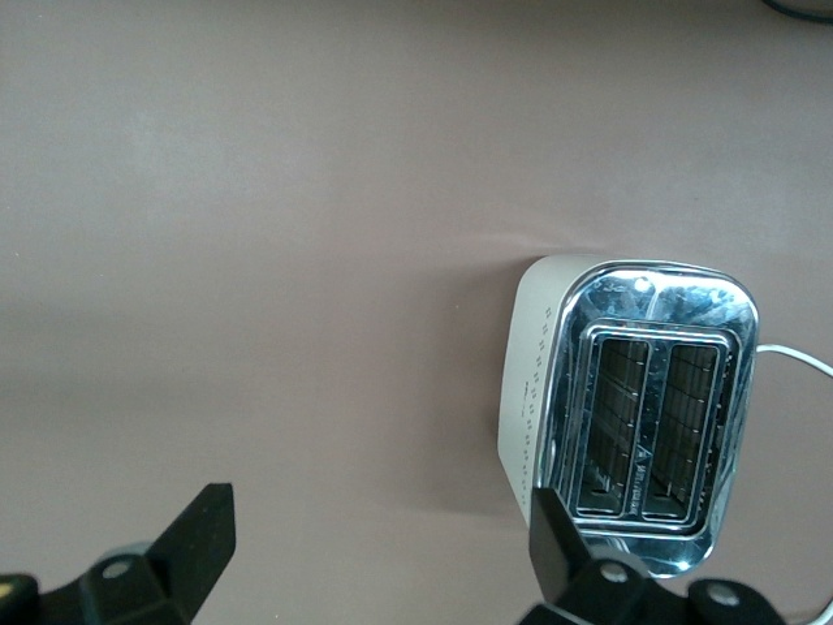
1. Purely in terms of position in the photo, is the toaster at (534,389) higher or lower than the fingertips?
The toaster at (534,389) is higher in the photo.
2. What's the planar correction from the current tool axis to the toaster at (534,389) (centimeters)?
It's 10.5 centimeters to the right and 2.9 centimeters down.
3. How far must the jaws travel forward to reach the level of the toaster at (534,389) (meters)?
Still 0.239 meters.
